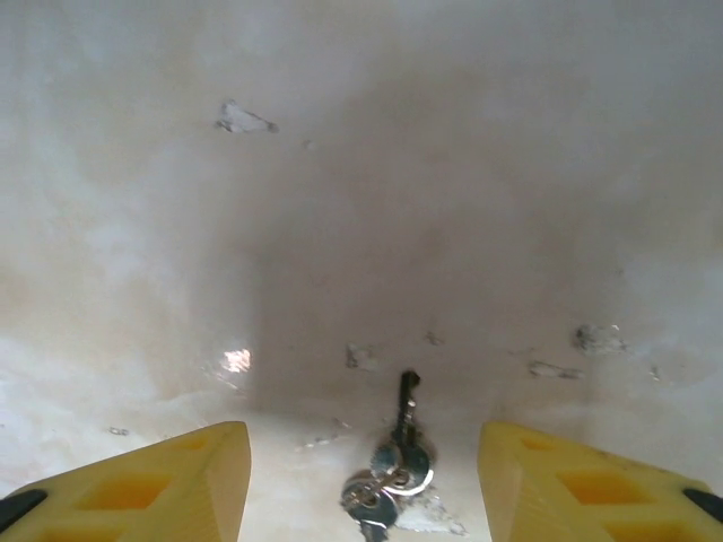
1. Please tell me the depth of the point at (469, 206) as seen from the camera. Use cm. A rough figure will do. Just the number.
8
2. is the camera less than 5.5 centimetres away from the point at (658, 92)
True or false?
false
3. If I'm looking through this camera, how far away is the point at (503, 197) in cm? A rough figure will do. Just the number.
8
